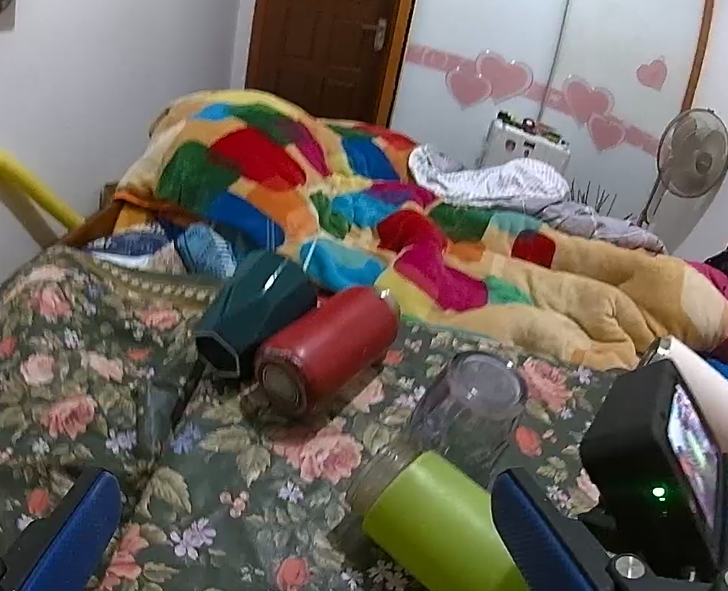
The camera's distance to the spot at pixel (498, 66) is greater than its distance to the spot at pixel (76, 203) by 0.520 m.
The camera depth at the spot at pixel (1, 187) is 0.939 m.
In camera coordinates, the spot at pixel (185, 78) has a depth of 1.945 m.
From the viewpoint of this photo, the spot at pixel (469, 213) is 0.864 m away.
